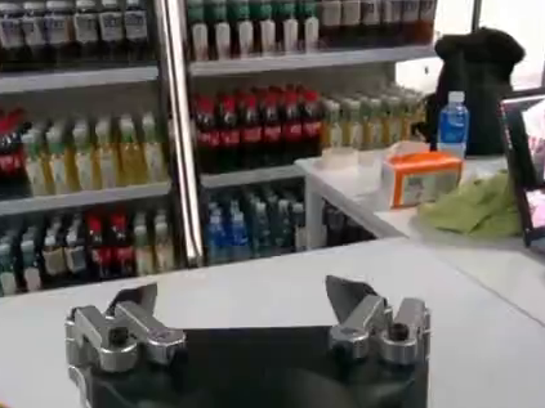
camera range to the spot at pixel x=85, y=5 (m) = 1.17
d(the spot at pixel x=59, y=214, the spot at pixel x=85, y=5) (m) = 0.72
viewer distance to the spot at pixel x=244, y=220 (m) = 1.50
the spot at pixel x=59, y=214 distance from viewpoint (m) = 1.46
